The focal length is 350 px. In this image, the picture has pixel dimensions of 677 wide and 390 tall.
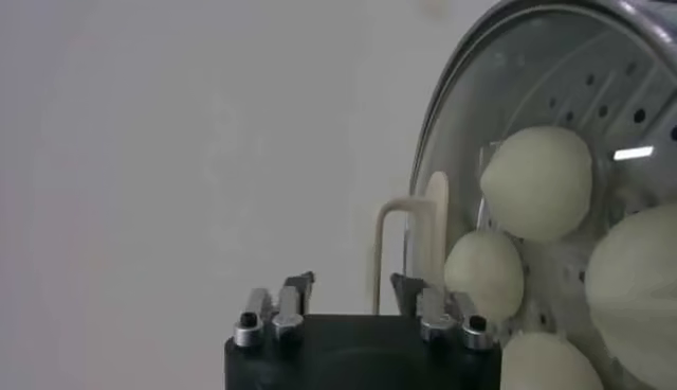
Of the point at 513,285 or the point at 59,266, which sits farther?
the point at 59,266

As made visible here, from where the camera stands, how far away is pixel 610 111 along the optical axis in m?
0.21

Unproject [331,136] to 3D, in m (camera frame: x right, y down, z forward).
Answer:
(-0.012, -0.088, 0.511)

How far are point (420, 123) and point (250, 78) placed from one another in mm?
256

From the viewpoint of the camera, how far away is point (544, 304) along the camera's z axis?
25.2 cm

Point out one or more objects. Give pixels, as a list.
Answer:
- handle (406,238)
- steamer (646,21)

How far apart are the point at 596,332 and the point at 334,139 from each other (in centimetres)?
38.0

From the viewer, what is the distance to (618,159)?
8.09 inches

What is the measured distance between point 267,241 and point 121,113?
27.7 centimetres

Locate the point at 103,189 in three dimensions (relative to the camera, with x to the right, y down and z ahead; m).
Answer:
(-0.346, -0.011, 0.504)

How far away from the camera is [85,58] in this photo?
0.49 meters

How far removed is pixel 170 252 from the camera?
1.684ft

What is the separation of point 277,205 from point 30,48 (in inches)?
16.02

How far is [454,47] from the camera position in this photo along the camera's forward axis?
0.51m

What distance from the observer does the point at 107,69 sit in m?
0.49

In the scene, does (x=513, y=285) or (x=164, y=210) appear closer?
(x=513, y=285)

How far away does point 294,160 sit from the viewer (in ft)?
1.68

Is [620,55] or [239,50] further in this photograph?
[239,50]
